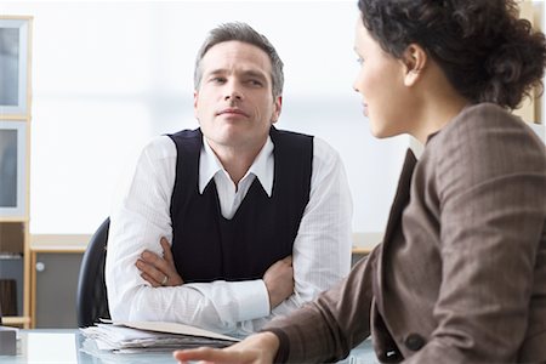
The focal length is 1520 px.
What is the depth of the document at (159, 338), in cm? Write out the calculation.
Opposite edges: (82, 334), (238, 340)
True size ≈ 22.9 cm
Size in pixels = √((238 − 82)² + (340 − 334)²) = 156 px
Depth = focal length × true size / size in pixels = 1520 × 22.9 / 156 = 223.1 cm
